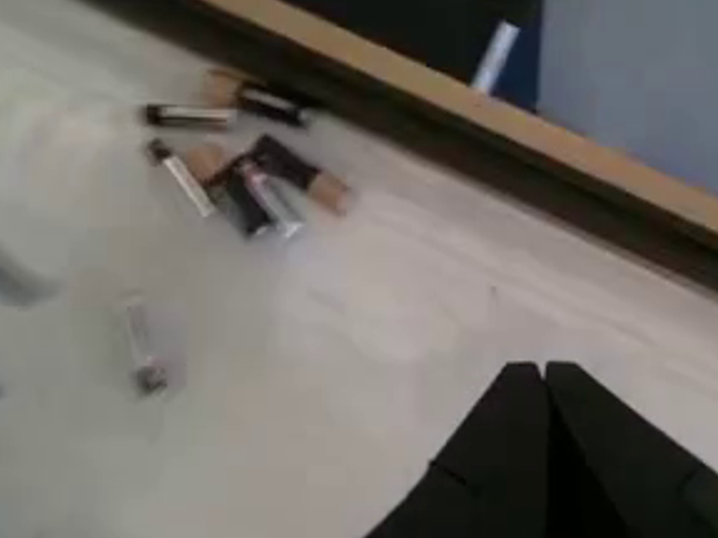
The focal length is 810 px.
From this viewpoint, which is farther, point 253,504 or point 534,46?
point 534,46

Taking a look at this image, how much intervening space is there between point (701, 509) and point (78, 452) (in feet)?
1.185

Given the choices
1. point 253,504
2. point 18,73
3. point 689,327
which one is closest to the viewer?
point 689,327

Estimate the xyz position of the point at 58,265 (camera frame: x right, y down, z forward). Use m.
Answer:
(-0.137, -0.002, 0.394)

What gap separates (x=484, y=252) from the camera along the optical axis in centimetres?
35.7

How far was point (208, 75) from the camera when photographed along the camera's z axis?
0.378m

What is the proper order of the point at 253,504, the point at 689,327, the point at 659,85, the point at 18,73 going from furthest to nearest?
the point at 659,85
the point at 18,73
the point at 253,504
the point at 689,327

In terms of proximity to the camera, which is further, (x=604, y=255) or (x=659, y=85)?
(x=659, y=85)

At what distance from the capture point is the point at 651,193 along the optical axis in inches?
13.13

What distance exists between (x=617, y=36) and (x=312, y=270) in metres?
0.970

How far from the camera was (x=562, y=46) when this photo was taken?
119.2 cm

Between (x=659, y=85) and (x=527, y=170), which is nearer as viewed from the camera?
(x=527, y=170)

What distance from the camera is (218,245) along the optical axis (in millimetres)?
380

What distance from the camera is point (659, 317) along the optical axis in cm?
33.9

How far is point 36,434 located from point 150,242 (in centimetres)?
10.1

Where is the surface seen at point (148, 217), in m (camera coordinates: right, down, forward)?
(-0.095, -0.023, 0.388)

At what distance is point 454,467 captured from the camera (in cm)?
7.4

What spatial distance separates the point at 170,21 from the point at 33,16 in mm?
71

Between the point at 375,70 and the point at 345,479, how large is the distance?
180 millimetres

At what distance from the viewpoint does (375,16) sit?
0.739 meters

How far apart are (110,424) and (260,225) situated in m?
0.114

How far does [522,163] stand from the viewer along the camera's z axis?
34.8 cm

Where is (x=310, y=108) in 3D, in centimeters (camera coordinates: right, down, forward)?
(-2.1, -7.3, 37.2)
